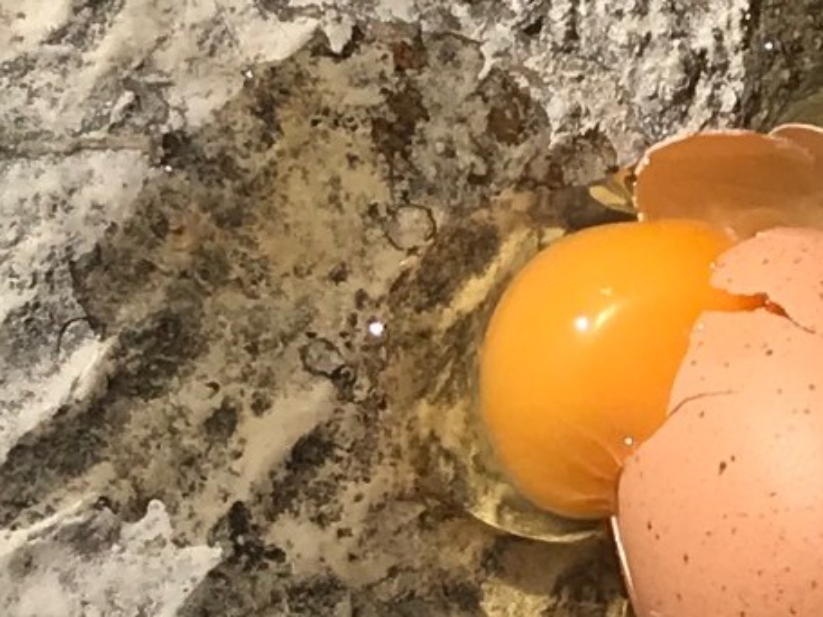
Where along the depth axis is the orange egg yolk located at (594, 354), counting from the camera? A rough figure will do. In this image, the depth of the orange egg yolk located at (594, 354) is roughly 0.24 m.
